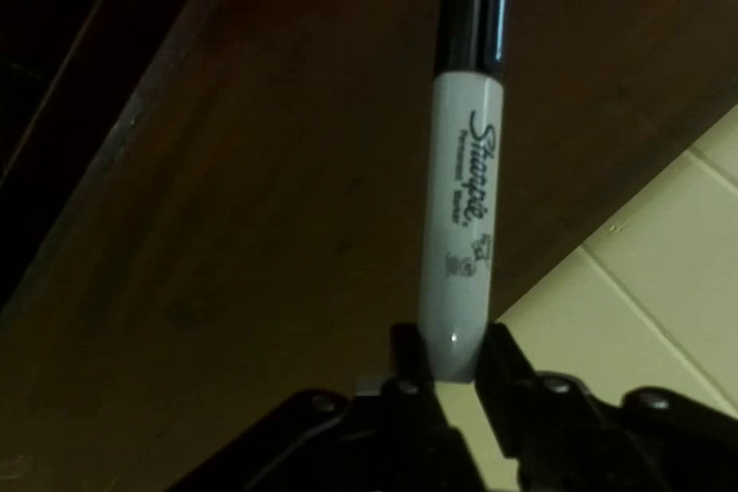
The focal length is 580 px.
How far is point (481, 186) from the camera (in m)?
0.15
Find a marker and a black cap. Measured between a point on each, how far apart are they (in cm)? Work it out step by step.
Marker: pixel (464, 200), depth ~ 15.5 cm
Black cap: pixel (469, 36), depth ~ 15.2 cm
Offset across the image ~ 4.2 cm
Depth offset = 15.5 - 15.2 = 0.3 cm
Distance = sqrt(offset across the image**2 + depth offset**2) = sqrt(4.2**2 + 0.3**2) = 4.2 cm
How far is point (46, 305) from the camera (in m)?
0.22
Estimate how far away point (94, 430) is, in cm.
29.4
